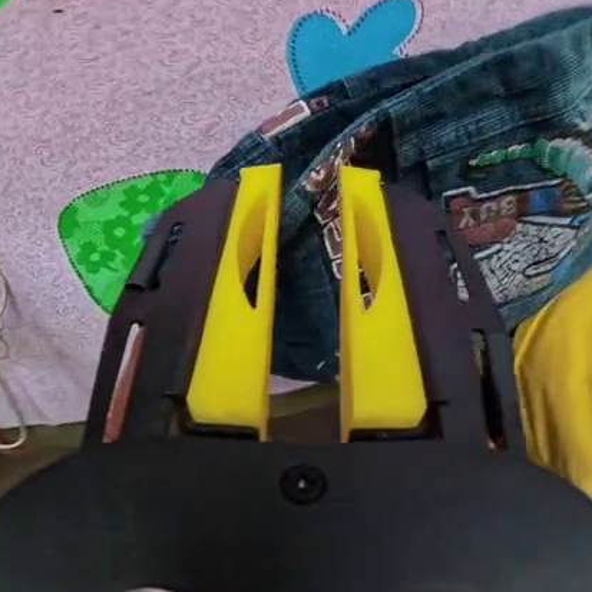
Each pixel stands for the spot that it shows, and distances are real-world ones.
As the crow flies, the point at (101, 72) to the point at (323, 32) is 129 millimeters.
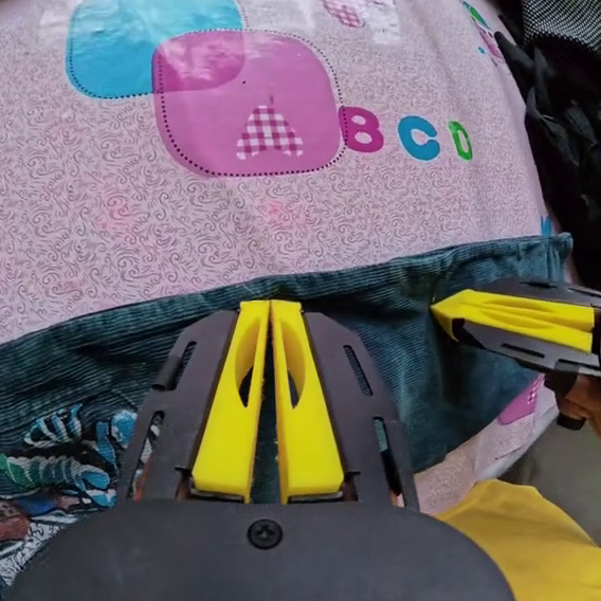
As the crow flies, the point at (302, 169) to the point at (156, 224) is 100 millimeters.
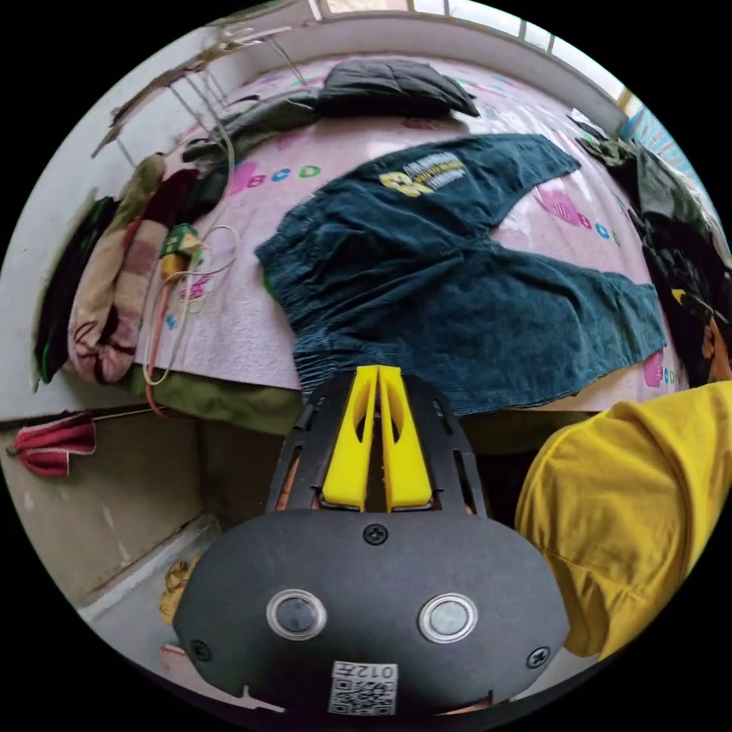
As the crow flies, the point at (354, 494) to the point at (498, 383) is 216 millimeters.
